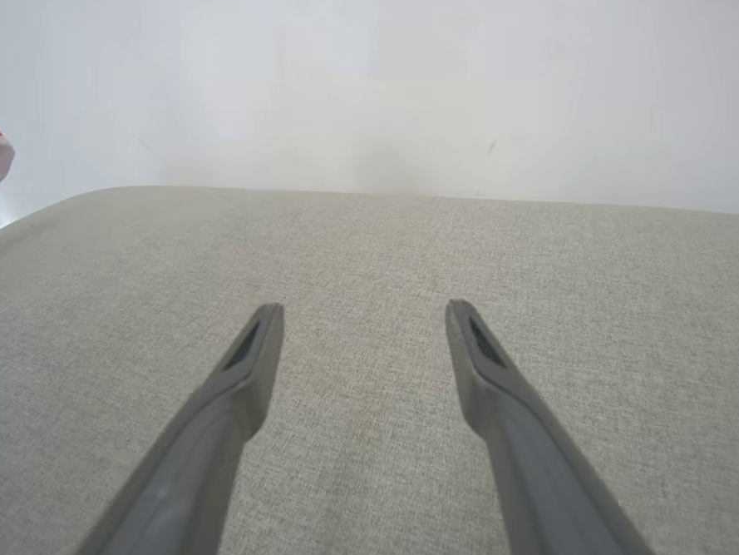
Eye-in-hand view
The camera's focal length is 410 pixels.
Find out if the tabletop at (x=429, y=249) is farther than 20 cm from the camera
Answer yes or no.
yes

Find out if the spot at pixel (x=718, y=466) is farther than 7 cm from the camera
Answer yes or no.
yes

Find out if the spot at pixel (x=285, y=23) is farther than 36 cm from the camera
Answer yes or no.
yes

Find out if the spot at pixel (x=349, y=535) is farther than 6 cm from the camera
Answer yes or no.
yes

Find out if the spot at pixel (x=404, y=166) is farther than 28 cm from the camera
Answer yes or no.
yes

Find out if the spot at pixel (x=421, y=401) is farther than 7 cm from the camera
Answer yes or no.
yes

